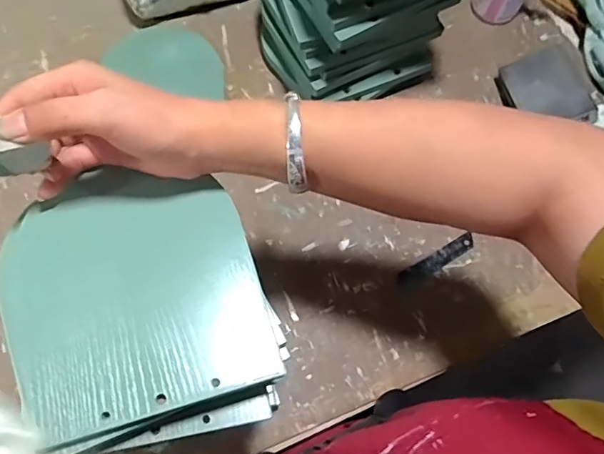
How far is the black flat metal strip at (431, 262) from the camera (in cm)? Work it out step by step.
Opposite edges: (399, 284), (473, 240)
Real size ≈ 9.0 cm
Size in pixels = √((473 − 399)² + (284 − 240)²) = 86 px
Focal length ≈ 510 px
Distance from the camera = focal length × real size / size in pixels = 510 × 9.0 / 86 = 53.4 cm
